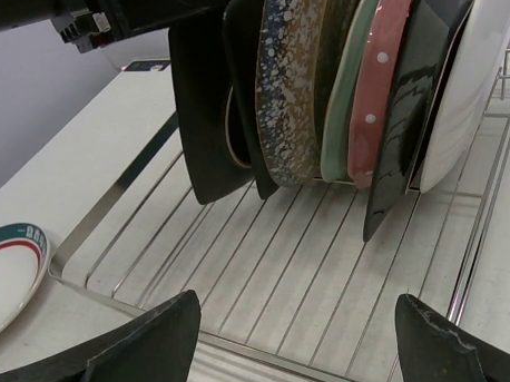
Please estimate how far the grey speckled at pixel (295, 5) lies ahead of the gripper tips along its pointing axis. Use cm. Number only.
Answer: 18.6
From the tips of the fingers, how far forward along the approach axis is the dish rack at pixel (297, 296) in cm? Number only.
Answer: 13.9
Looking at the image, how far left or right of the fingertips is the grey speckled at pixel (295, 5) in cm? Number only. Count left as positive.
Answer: +0.6
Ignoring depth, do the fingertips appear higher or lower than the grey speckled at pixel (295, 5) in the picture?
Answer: lower
